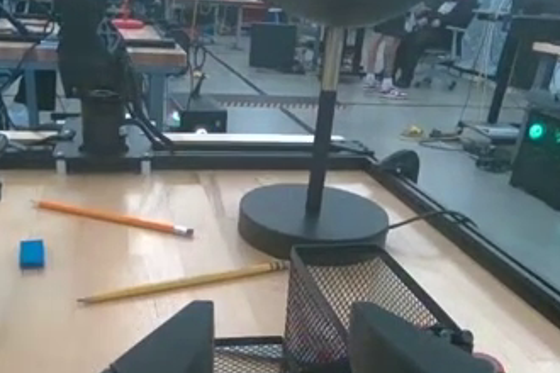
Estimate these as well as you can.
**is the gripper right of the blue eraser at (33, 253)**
yes

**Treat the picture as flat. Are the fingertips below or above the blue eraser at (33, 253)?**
below

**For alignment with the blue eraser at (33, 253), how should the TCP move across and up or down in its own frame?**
17.9 cm to the left / 11.7 cm down

